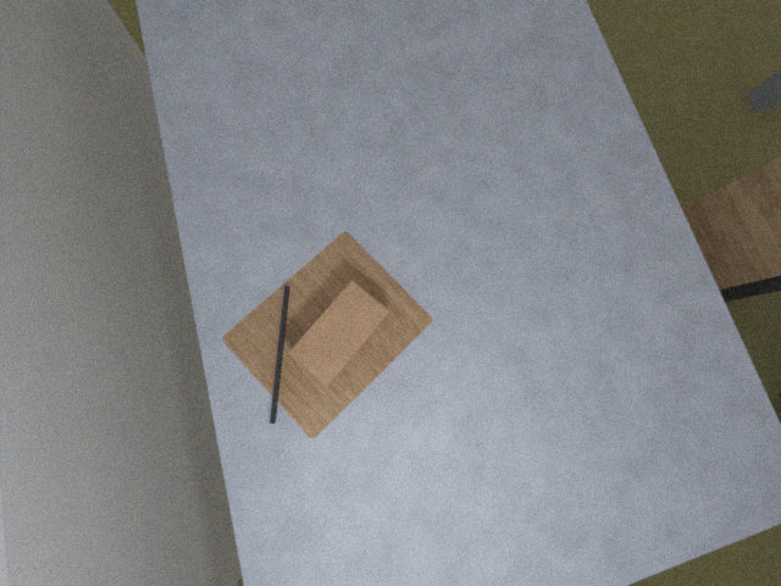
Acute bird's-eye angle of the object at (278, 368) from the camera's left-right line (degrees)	87°
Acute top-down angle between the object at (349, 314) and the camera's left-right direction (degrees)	51°
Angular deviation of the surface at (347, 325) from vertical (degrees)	90°
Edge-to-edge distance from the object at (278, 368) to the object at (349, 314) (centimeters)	2 centimetres
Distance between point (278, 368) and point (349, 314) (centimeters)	17 centimetres
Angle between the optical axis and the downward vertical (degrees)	13°
